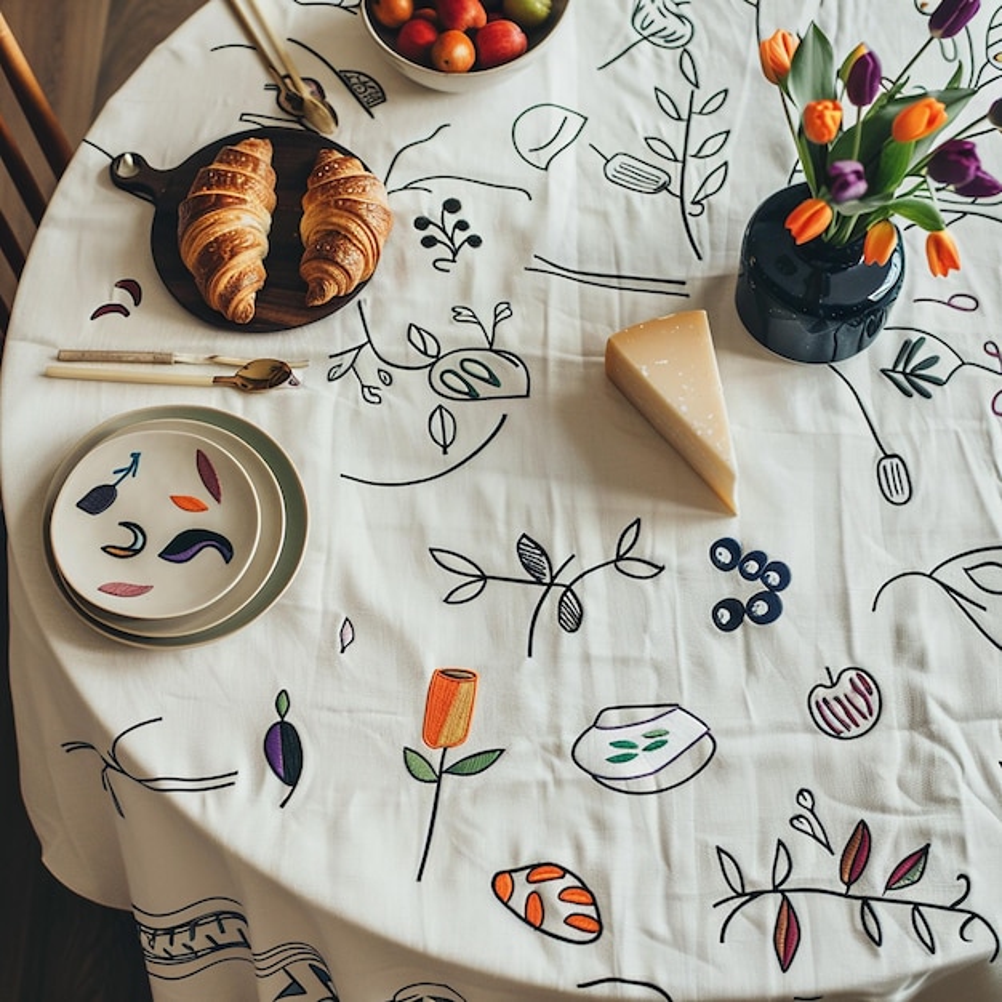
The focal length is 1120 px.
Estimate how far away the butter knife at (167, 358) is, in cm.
117.3
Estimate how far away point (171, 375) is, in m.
1.17
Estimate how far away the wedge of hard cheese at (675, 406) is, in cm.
112.5
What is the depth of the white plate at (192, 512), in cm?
109.3
